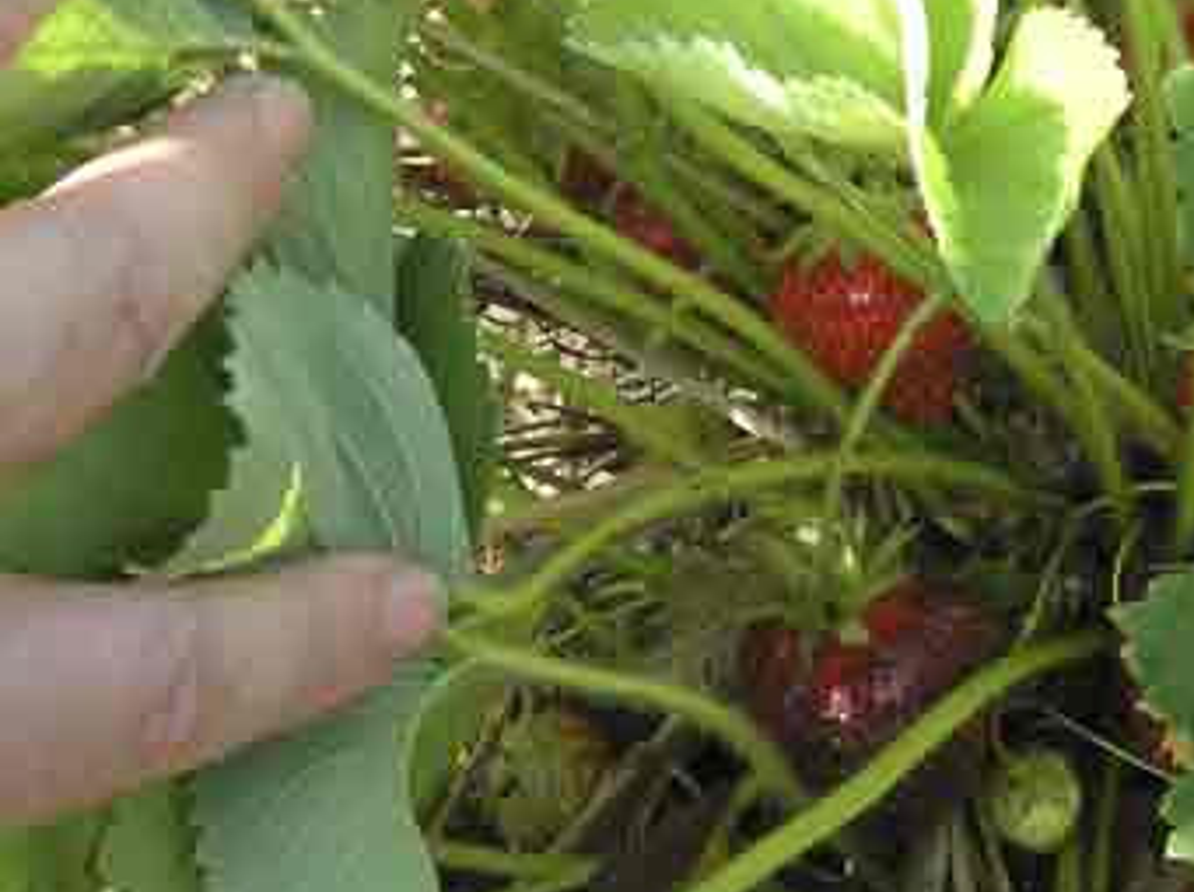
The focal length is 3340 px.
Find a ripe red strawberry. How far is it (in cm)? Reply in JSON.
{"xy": [863, 676], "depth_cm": 43.5}
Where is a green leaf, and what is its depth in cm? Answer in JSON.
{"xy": [362, 750], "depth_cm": 36.6}
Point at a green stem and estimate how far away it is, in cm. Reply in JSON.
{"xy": [516, 187], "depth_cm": 41.3}
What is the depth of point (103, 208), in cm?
35.4
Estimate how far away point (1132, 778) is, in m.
0.470
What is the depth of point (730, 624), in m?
0.459
